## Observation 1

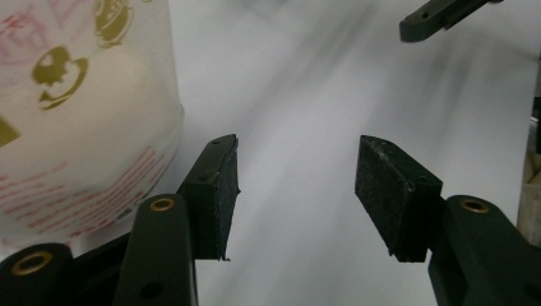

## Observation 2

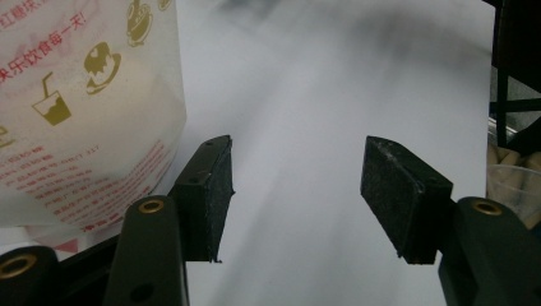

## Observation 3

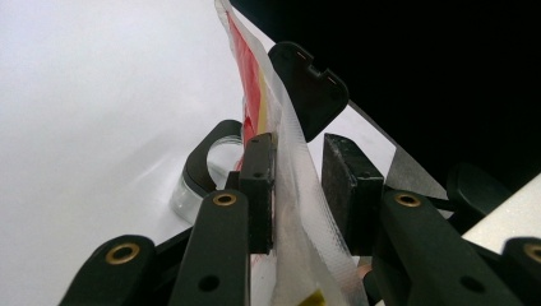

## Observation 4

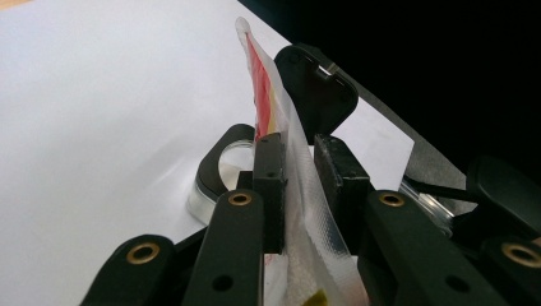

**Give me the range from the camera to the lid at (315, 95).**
The camera is 8.4 in from the lid at (315, 95).

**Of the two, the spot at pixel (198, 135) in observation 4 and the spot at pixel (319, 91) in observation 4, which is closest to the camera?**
It looks like the spot at pixel (319, 91) in observation 4 is nearer.

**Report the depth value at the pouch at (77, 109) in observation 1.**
I'd estimate 3.1 in.

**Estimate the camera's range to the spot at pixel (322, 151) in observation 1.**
Its depth is about 8.3 in.

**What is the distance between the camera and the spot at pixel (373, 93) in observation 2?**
10.7 in, roughly.

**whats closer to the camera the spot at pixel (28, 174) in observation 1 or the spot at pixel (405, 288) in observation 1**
The spot at pixel (28, 174) in observation 1 is closer to the camera.

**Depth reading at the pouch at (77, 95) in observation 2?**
About 3.2 in from the camera.

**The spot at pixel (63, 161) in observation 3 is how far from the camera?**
Depth: 9.6 in.

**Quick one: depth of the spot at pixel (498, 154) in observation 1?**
It's 9.4 in away.

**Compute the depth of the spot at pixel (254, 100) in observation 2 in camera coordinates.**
About 9.4 in from the camera.

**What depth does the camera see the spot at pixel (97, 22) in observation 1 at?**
It's about 2.9 in away.

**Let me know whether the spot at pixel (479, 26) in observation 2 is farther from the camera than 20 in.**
nope

